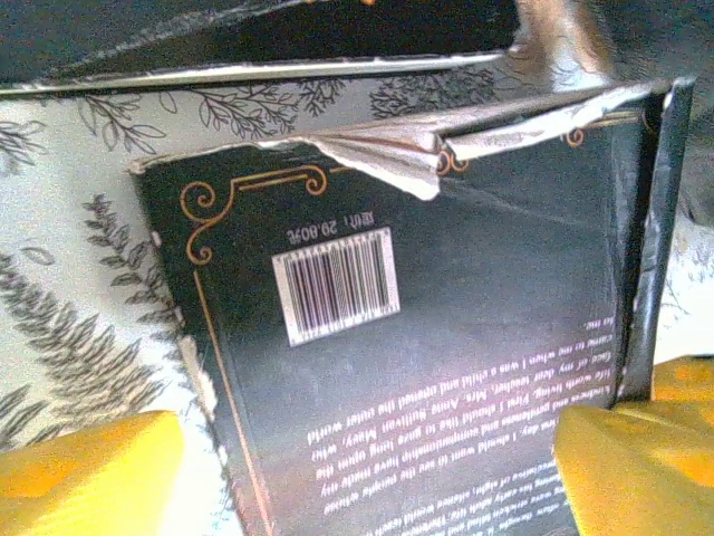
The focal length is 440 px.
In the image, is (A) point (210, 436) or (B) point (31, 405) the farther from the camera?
(A) point (210, 436)

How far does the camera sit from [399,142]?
102 millimetres

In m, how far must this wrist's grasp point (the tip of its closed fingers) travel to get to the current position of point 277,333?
0.030

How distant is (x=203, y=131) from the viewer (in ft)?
0.317

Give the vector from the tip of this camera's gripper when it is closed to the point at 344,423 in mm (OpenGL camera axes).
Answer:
(-6, -7, -23)

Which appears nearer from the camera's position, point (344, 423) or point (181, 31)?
point (181, 31)

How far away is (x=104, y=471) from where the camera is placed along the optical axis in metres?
0.069

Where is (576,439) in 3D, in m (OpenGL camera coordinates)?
(0.043, -0.034, -0.086)

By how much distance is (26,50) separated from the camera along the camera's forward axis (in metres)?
0.074

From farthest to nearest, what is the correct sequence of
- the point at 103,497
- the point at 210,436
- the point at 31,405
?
the point at 210,436
the point at 31,405
the point at 103,497

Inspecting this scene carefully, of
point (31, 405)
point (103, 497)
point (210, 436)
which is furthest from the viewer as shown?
point (210, 436)

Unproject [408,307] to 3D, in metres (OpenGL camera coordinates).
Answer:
(0.013, -0.010, -0.114)

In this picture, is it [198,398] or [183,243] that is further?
[198,398]

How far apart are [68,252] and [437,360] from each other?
93mm

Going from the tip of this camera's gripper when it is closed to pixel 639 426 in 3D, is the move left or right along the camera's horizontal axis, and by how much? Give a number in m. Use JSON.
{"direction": "right", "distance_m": 0.049}

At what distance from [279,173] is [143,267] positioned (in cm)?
3.7

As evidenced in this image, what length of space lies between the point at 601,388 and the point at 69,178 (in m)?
0.160

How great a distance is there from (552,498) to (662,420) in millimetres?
47

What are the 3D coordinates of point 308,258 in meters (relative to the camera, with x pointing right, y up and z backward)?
(-0.012, 0.002, -0.100)

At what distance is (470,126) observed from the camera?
0.106 m

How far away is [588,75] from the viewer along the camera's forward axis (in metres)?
0.165

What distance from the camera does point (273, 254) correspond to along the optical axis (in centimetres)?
9.6

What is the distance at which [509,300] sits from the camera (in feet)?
0.407

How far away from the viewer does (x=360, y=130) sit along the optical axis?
0.326 ft

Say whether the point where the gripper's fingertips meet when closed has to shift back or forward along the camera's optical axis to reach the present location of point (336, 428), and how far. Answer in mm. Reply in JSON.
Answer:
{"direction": "forward", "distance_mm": 22}

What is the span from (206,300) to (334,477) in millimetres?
63
